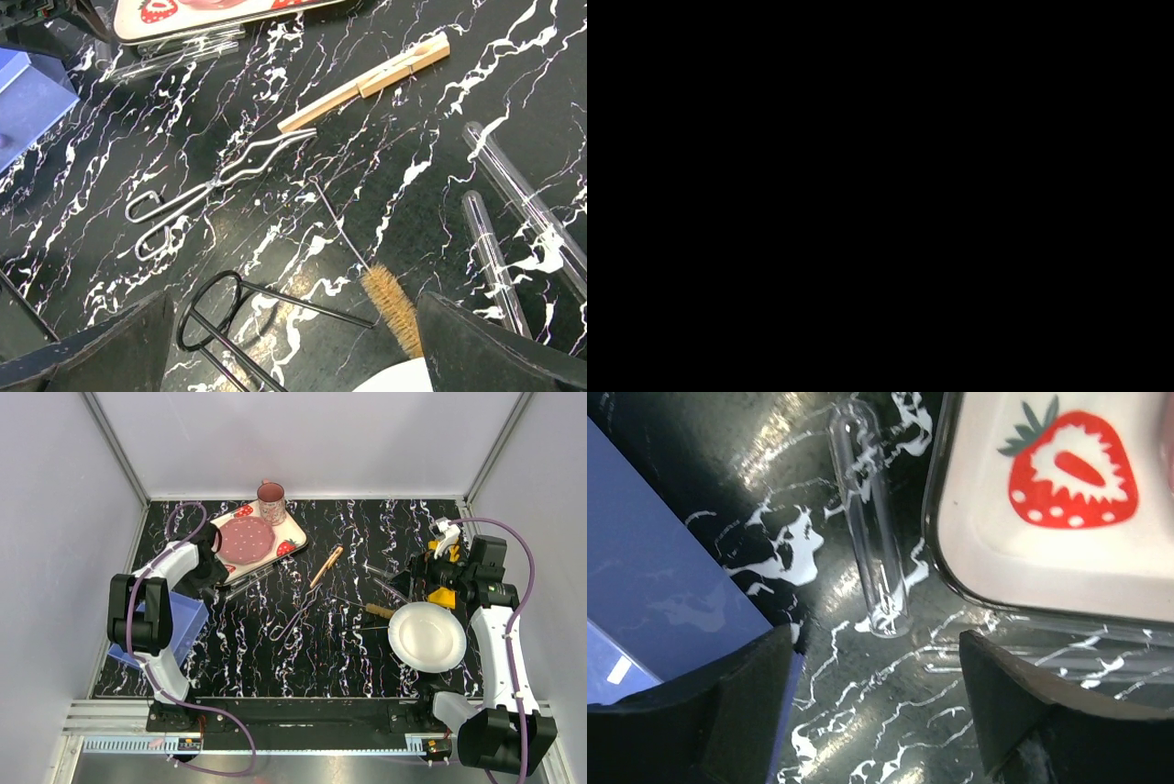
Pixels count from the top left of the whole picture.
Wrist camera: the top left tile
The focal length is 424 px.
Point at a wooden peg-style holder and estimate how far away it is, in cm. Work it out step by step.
Location: (370, 81)
Edges: (278, 129), (448, 41)
Apparent span = √((448 − 278)² + (129 − 41)²) = 191 px
Physical span ≈ 17.7 cm
Depth = focal length × physical span / apparent span = 424 × 17.7 / 191 = 39.3 cm
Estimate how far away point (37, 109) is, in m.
0.542
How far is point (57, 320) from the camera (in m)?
0.487
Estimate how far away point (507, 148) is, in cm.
35.5
